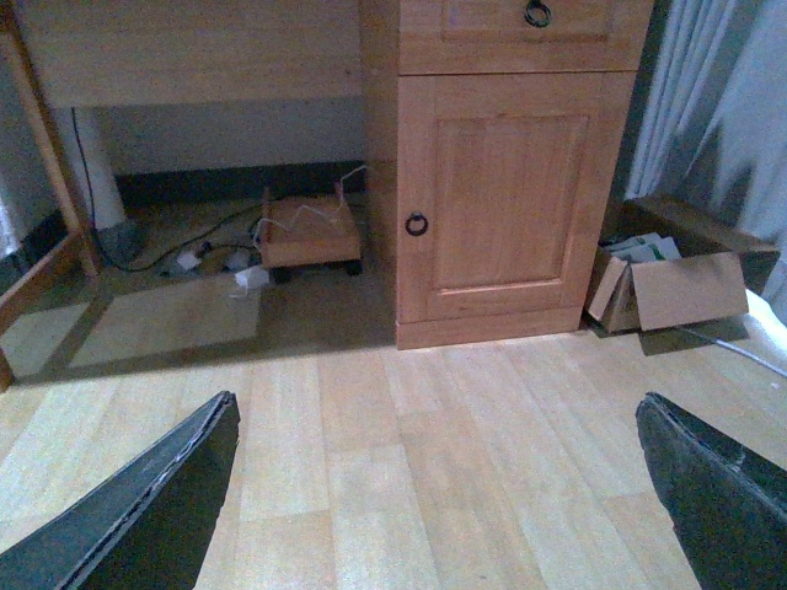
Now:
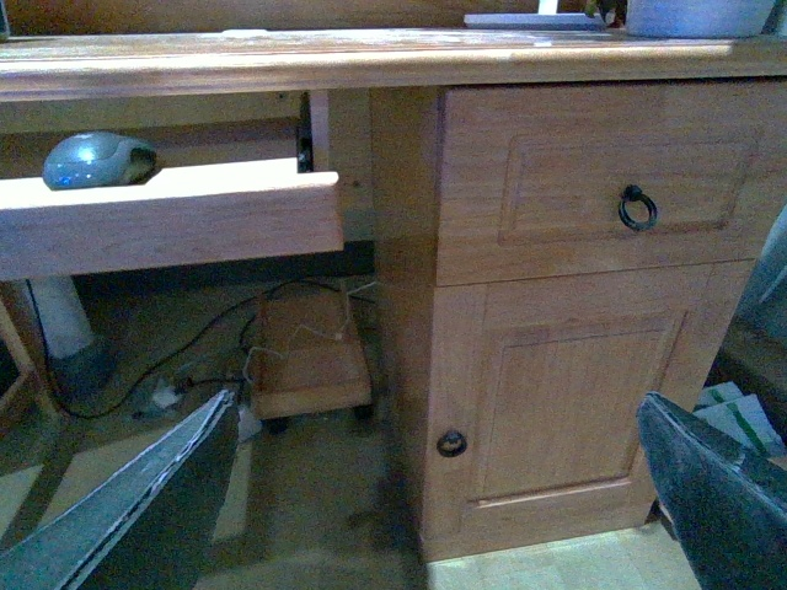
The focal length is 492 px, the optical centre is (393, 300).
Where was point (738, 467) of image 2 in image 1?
on the gripper
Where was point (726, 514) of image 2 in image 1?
on the gripper
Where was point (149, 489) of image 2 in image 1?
on the gripper
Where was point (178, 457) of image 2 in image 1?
on the gripper
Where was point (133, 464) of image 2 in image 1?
on the gripper
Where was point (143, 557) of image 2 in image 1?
on the gripper
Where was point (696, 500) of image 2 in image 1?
on the gripper
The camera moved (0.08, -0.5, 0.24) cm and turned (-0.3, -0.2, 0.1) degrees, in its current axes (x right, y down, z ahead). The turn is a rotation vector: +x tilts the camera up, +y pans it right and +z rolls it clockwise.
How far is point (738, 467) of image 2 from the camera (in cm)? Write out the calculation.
Match in image 1: it moves with the camera, so can't triangulate
Depth ≈ 7.6 cm
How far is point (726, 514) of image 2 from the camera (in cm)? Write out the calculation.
Match in image 1: it moves with the camera, so can't triangulate
Depth ≈ 7.8 cm
